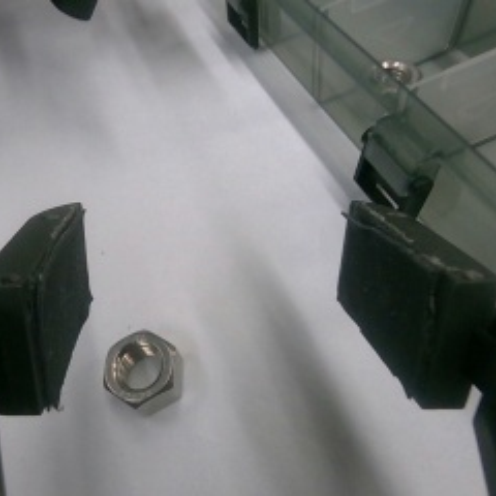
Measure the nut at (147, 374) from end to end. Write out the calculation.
Real size: about 2.3 cm
Edges: (116, 344), (172, 399)
Apparent size = sqrt((172 - 116)^2 + (399 - 344)^2) = 78 px
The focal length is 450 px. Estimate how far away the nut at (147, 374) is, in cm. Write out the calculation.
Distance = focal length * real size / apparent size = 450 * 2.3 / 78 = 13.3 cm
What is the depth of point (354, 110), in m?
0.16
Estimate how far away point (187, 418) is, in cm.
13.0
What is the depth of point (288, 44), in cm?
18.6
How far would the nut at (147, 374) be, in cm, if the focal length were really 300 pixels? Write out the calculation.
Distance = focal length * real size / apparent size = 300 * 2.3 / 78 = 8.8 cm
